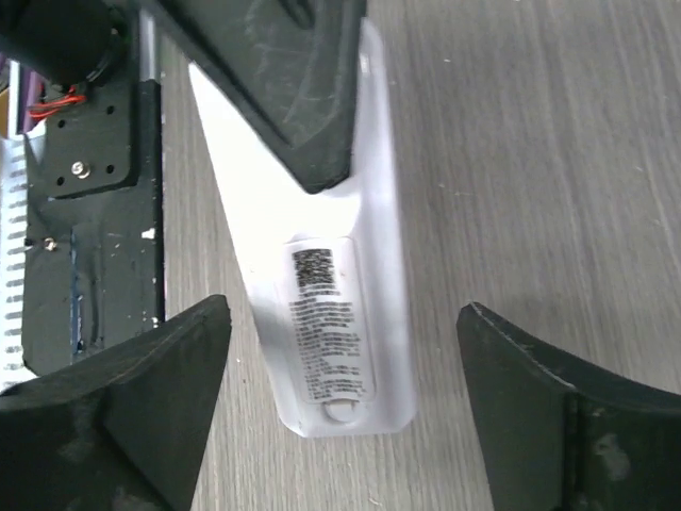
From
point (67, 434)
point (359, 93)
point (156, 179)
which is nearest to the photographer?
point (67, 434)

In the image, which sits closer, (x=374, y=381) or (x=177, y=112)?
(x=374, y=381)

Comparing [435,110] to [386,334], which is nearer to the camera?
[386,334]

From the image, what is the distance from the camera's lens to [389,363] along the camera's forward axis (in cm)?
13.8

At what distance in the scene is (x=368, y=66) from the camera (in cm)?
11.1

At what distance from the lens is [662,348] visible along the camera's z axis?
0.190 metres

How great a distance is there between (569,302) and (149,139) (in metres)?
0.259

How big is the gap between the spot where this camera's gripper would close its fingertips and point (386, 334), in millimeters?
21

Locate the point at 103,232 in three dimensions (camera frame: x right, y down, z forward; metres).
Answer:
(-0.150, -0.014, 0.294)

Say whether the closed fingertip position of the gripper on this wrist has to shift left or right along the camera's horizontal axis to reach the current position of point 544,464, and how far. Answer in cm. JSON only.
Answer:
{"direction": "right", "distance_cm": 3.6}

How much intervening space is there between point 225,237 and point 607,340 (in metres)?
0.202

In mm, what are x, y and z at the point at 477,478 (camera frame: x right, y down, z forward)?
(62, 101, 206)

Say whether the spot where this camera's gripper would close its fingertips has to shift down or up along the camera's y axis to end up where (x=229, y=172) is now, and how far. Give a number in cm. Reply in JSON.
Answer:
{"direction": "up", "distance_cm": 3.9}

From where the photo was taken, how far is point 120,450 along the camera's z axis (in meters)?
0.081

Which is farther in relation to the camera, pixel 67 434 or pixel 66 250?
pixel 66 250

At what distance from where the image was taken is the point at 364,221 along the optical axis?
0.119 metres

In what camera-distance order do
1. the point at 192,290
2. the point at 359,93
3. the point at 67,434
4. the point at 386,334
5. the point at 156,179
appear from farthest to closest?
the point at 156,179 > the point at 192,290 > the point at 386,334 > the point at 359,93 > the point at 67,434

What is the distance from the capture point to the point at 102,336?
11.12 inches

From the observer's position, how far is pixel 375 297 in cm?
12.8

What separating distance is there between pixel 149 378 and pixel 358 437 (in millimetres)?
156

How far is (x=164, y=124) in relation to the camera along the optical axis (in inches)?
11.57

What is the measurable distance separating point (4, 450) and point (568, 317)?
0.206 meters

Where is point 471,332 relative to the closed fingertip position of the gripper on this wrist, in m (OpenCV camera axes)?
(0.037, 0.005, -0.017)

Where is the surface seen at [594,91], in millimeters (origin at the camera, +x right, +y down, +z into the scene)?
(121, -78, 215)

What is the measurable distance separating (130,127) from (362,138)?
0.754 ft

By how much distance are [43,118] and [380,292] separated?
309mm

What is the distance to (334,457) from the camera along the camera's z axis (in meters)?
0.228
